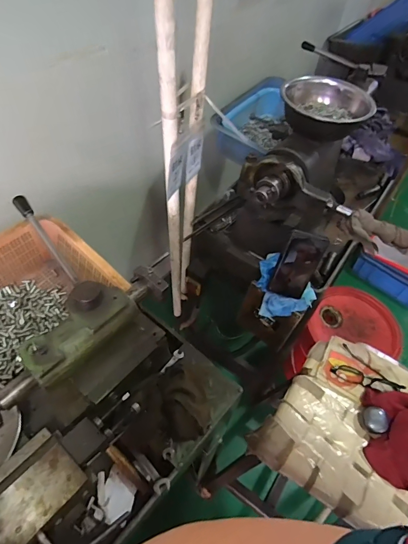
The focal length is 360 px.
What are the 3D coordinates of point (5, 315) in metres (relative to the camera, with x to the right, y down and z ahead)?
(-0.362, 0.079, 0.653)

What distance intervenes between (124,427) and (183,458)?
106 mm

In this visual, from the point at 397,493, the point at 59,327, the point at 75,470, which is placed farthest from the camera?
the point at 397,493

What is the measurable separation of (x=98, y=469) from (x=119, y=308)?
29.2 centimetres

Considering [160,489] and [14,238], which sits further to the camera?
[14,238]

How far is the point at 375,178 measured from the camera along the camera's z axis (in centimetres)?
114.5

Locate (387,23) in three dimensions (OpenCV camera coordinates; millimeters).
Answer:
(771, -1041, 1499)

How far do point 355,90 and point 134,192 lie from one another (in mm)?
712

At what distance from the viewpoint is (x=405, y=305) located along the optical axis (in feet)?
5.594

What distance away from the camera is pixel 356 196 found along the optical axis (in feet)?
3.462

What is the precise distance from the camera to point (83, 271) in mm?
717

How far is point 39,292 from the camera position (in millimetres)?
724

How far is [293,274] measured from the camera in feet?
2.396

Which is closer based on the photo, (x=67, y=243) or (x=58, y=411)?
(x=58, y=411)

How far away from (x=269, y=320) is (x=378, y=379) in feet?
0.834

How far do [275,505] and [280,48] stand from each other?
5.219ft

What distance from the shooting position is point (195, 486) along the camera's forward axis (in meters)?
1.132

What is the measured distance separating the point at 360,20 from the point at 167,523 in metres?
2.425

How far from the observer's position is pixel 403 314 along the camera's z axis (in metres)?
1.560

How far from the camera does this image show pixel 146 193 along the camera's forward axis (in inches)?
48.20

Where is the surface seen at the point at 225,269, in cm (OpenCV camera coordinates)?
(5.6, -0.7, 93.4)

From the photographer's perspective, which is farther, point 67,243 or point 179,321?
point 179,321

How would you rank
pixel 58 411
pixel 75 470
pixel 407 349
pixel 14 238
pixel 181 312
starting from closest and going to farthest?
pixel 75 470, pixel 58 411, pixel 14 238, pixel 181 312, pixel 407 349
